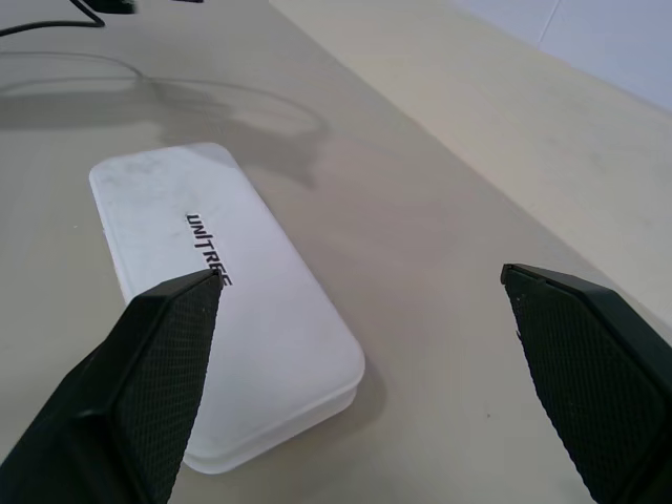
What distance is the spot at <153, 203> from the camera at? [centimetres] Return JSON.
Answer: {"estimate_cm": 23.6}
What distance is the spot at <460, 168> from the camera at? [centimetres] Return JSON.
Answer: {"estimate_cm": 38.5}
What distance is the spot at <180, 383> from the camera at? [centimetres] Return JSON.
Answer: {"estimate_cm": 7.4}
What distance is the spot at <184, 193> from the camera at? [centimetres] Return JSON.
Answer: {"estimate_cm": 24.5}
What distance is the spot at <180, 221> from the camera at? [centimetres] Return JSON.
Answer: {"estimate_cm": 22.9}
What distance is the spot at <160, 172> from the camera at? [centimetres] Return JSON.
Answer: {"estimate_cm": 25.5}
